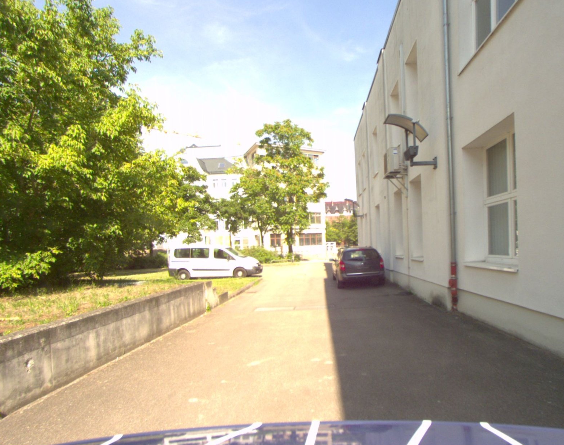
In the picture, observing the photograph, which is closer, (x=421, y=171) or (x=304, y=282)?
(x=421, y=171)

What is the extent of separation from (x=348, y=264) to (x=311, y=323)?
14.2 feet

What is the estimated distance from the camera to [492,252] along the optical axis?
19.7 feet

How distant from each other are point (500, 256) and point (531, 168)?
251cm

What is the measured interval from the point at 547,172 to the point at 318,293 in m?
8.67

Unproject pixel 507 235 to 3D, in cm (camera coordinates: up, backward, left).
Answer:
(-23, -556, -412)

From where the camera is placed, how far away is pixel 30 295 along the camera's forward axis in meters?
8.38

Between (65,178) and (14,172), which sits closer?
(14,172)

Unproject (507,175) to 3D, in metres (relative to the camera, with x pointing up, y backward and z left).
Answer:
(0.82, -5.55, -4.02)

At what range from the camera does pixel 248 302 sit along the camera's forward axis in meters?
10.7

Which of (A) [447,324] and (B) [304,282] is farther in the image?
(B) [304,282]

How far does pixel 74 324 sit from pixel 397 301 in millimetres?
7521

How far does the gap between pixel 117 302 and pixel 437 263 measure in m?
6.67

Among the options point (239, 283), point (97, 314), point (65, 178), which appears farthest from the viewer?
point (239, 283)

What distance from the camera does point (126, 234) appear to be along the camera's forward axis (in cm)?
999

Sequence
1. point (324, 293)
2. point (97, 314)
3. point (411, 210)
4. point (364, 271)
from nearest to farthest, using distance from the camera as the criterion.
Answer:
point (97, 314)
point (411, 210)
point (364, 271)
point (324, 293)

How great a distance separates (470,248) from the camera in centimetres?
603

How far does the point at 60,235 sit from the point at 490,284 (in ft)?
31.6

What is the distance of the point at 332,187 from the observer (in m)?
35.3

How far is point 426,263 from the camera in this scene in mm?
7901

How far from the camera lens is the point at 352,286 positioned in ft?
41.6

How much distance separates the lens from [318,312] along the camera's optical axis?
27.2ft

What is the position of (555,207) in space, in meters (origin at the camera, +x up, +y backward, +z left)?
(0.18, -3.60, -3.26)
